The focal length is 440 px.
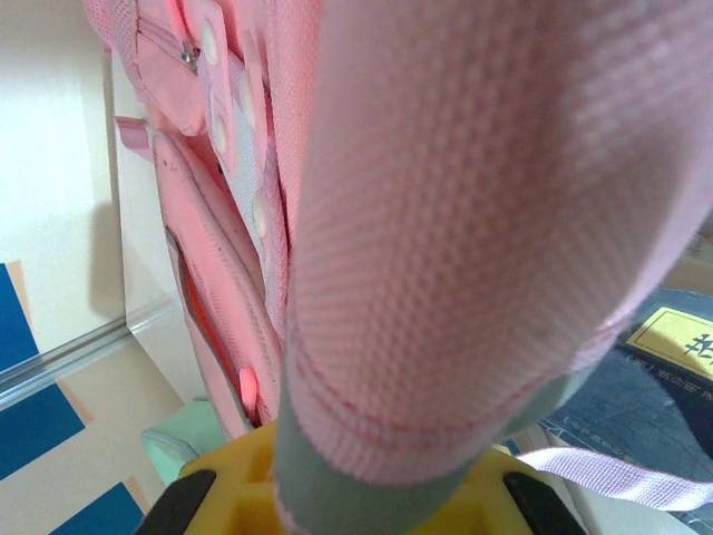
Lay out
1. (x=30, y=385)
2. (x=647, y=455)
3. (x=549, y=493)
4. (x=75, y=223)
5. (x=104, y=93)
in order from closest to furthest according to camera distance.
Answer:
(x=549, y=493)
(x=647, y=455)
(x=104, y=93)
(x=75, y=223)
(x=30, y=385)

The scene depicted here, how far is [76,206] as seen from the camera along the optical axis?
1.799 feet

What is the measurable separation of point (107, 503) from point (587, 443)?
0.719 meters

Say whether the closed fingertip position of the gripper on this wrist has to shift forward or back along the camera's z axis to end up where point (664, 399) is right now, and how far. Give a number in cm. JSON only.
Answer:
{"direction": "forward", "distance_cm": 8.8}

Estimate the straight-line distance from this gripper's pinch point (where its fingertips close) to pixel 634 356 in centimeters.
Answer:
14.1

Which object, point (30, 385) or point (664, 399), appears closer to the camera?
point (664, 399)

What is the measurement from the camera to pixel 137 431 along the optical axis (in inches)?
29.01

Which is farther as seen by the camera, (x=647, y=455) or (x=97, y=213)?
(x=97, y=213)

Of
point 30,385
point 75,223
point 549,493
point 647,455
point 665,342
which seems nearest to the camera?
point 549,493

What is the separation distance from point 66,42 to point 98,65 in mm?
36

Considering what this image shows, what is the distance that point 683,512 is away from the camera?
0.202 meters

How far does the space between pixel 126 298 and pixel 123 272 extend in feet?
0.139

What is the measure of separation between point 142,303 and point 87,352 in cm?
20.5

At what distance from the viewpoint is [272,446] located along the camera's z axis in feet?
0.234

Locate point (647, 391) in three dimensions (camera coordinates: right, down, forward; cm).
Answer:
(12.5, 5.3, 18.4)

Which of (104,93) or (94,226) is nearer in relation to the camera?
(104,93)

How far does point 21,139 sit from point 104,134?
0.081m

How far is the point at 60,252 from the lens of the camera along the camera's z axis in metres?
0.587

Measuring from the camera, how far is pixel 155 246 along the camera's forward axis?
1.741 feet

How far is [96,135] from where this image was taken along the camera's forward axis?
49.4 cm

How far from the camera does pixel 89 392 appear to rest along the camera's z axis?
74.6 cm

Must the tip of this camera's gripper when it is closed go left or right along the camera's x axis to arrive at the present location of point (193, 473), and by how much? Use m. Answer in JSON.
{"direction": "left", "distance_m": 0.025}

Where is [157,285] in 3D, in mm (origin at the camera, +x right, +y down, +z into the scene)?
(-263, 24, 582)

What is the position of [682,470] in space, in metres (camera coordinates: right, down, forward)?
(0.146, 0.091, 0.194)

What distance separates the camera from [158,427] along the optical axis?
590 millimetres

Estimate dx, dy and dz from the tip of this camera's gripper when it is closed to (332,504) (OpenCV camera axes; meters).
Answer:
(-0.004, -0.003, -0.037)

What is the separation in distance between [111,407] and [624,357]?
0.799 meters
